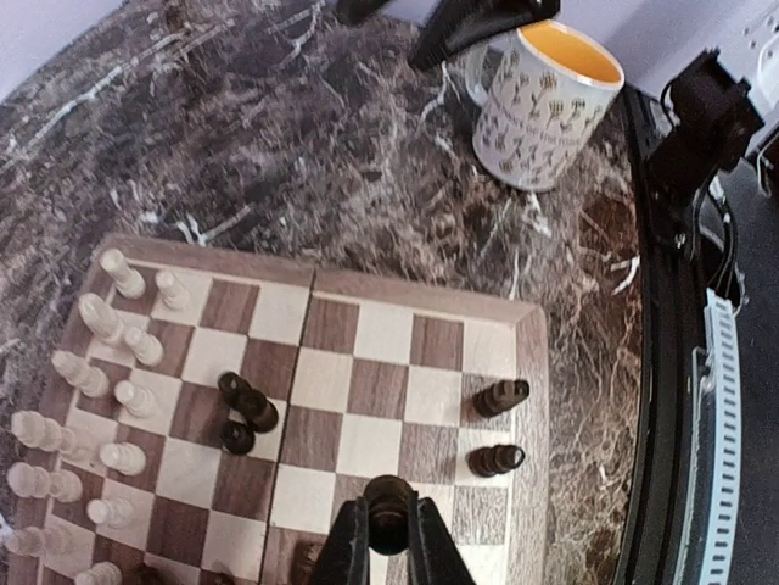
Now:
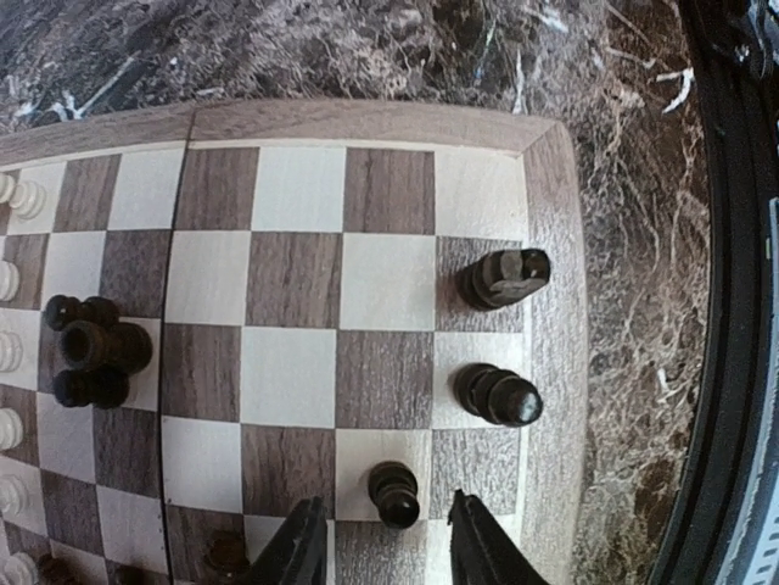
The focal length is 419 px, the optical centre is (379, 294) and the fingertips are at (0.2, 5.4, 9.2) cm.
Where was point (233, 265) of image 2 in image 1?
[340, 375]
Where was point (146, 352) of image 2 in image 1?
[276, 421]
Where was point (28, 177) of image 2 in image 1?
[176, 279]
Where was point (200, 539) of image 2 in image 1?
[292, 552]
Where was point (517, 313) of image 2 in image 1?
[507, 420]
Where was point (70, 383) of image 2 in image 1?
[231, 431]
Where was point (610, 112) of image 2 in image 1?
[574, 295]
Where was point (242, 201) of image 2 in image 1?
[348, 337]
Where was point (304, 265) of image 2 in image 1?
[385, 381]
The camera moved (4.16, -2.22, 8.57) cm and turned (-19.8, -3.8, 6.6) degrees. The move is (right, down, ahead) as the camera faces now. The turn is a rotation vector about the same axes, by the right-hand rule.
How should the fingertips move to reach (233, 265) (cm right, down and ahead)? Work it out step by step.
Same point in image 1: (340, 375)
Lens distortion: small
Without the rotation = (340, 375) rotated by (19.8, 3.8, -6.6) degrees = (369, 231)
Disparity in x = 369 - 233 = 136 px
Pixels from centre = 369 - 379 = -10 px
Depth = (focal length * move right - pixels from centre * move ahead) / disparity = (419 * 4.16 - (-10) * 8.57) / 136 = (1743.04 - (-85.7)) / 136 = 1828.74 / 136 = 13.4 cm
Right of the camera ≈ -4.9 cm
Down from the camera ≈ -1.0 cm
Offset = (right, down, depth) - fingertips = (-4.9, -1.0, 13.4) - (0.2, 5.4, 9.2) = (-5.1, -6.4, 4.2) cm
Is that point where the fingertips would close? no
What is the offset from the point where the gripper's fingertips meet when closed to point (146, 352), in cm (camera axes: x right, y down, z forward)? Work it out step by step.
Same point in image 1: (276, 421)
Lens distortion: too large to triangulate
Estimated depth ≈ 12.0 cm
Right of the camera ≈ -7.5 cm
Down from the camera ≈ 1.9 cm
Offset = (right, down, depth) - fingertips = (-7.5, 1.9, 12.0) - (0.2, 5.4, 9.2) = (-7.7, -3.5, 2.8) cm
Is that point where the fingertips would close? no
